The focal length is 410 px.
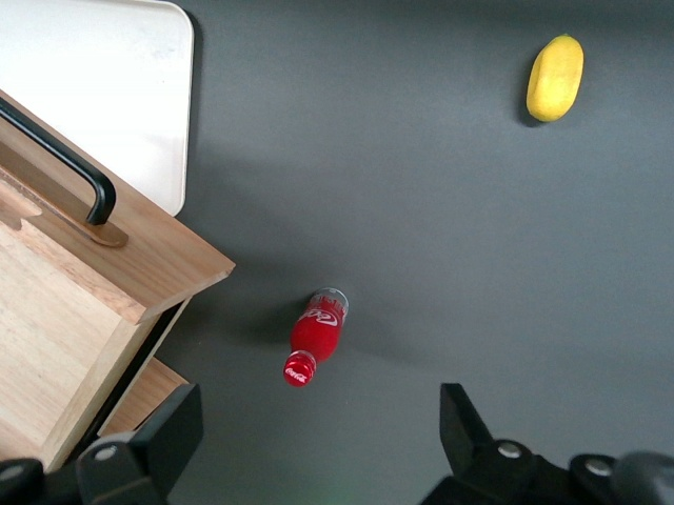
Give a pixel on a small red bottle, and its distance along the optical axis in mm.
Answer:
(316, 338), 425 mm

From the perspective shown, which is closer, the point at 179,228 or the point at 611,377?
the point at 179,228

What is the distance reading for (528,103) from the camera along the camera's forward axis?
0.46 m

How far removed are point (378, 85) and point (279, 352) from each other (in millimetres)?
384

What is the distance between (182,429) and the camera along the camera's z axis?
125 mm

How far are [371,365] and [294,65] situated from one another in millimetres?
409

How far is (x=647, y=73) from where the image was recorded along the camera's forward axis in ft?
1.50

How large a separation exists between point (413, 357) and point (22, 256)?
1.500 ft

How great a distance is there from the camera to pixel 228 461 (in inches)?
25.03

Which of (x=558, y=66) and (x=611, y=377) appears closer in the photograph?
(x=558, y=66)

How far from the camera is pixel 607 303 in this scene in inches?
20.43

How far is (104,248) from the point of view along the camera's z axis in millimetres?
268

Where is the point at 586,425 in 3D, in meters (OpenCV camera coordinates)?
(0.340, 0.241, 0.559)

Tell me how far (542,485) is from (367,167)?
0.45 meters

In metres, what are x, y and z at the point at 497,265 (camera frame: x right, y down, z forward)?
(0.201, 0.016, 0.523)

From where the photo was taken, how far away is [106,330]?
0.36 meters

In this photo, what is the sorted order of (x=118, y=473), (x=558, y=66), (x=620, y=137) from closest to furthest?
(x=118, y=473), (x=558, y=66), (x=620, y=137)

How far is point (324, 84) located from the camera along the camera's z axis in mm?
497
